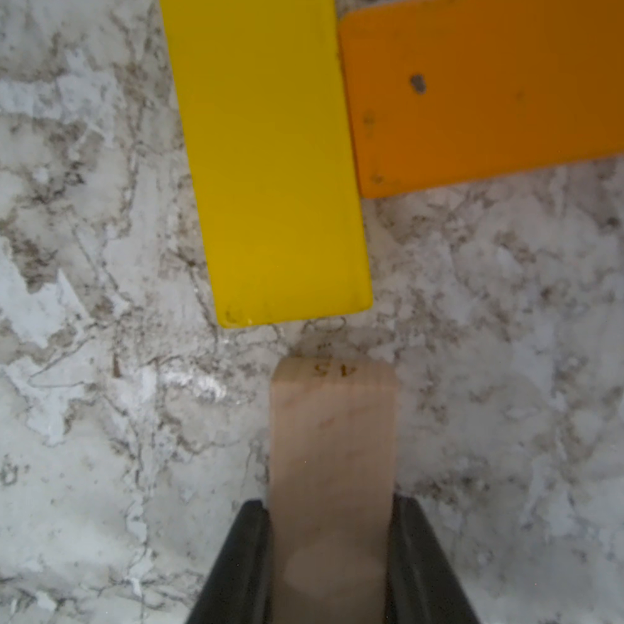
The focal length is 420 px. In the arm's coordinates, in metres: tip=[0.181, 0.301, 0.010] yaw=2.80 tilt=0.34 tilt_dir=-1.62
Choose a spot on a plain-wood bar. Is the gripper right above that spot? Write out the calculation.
Plain-wood bar: at (333, 435)
Where the gripper would land: (320, 528)
Error right in the image: about 0.004 m
Error up in the image: about 0.026 m
Image right, in the arm's axes = (cos(yaw), sin(yaw)) = (cos(2.80), sin(2.80)) = (-0.942, 0.335)
Image up, in the arm's axes = (-sin(yaw), cos(yaw)) = (-0.335, -0.942)
Move = error right * image right + error up * image up = 0.004 * (-0.942, 0.335) + 0.026 * (-0.335, -0.942) = (-0.012, -0.023) m
Target = tip + move = (0.181, 0.301) + (-0.012, -0.023) = (0.169, 0.278) m
Length of the move = sqrt((-0.012)^2 + (-0.023)^2) = 0.026 m
Lined up (within 0.02 m)? 0.026 >= 0.02, so no
